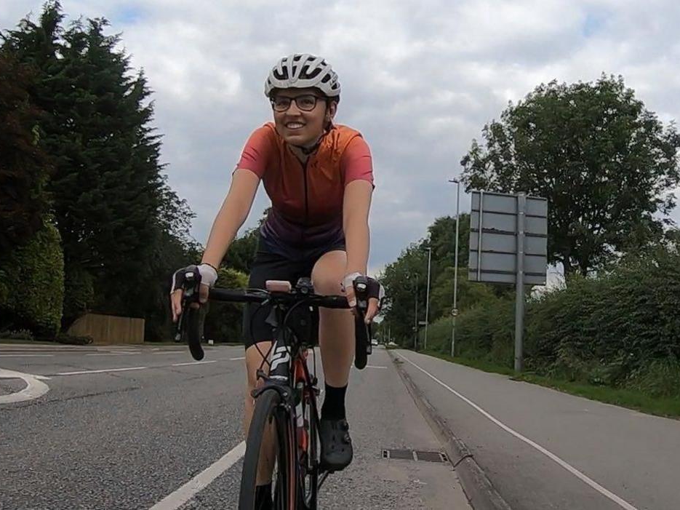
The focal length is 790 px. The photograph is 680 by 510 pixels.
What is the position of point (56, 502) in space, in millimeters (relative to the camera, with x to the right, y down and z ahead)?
(-1497, 1305, 4106)

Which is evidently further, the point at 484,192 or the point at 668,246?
the point at 484,192

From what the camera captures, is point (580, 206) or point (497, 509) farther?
point (580, 206)

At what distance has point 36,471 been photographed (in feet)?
15.8

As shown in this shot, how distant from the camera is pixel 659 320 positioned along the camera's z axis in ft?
52.2

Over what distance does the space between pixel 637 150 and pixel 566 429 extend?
109 feet

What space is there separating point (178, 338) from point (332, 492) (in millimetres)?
2784

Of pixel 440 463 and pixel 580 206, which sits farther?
pixel 580 206

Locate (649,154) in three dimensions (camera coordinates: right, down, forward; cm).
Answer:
(1531, -497, 3951)

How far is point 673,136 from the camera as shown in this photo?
40343mm

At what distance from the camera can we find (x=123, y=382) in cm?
1207

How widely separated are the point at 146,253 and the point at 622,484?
114ft

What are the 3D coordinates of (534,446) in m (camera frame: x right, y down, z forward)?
(1.88, 1.86, 7.69)

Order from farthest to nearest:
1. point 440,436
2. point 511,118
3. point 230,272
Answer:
point 230,272, point 511,118, point 440,436

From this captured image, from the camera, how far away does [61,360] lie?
54.6 ft

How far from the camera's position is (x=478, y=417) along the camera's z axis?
10.5 metres

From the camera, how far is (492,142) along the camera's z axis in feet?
144

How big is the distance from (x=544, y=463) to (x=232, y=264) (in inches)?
2625

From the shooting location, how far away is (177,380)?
44.7 ft

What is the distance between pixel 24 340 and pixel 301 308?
2989cm

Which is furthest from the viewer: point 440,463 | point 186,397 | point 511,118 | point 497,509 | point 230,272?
point 230,272

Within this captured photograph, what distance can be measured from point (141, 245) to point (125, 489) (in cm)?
3468

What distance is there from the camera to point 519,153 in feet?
135
